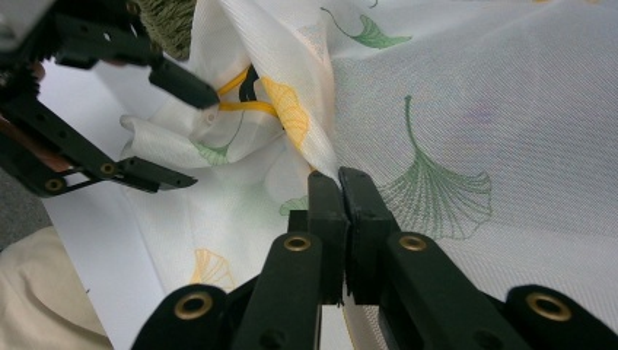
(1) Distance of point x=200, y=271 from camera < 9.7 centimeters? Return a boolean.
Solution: False
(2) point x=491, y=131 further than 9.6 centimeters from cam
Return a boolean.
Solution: True
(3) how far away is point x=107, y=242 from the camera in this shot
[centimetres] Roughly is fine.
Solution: The distance between the lens and point x=107, y=242 is 22 centimeters.
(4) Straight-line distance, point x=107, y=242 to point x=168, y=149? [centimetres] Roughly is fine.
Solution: The straight-line distance between point x=107, y=242 and point x=168, y=149 is 8 centimeters.
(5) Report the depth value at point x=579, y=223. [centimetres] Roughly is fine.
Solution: From the lens, point x=579, y=223 is about 18 centimeters away.
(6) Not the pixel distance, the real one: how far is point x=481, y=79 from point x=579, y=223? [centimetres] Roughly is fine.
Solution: As the crow flies, point x=481, y=79 to point x=579, y=223 is 11 centimeters.
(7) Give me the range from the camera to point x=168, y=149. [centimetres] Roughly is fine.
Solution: The estimated depth of point x=168, y=149 from the camera is 21 centimeters.
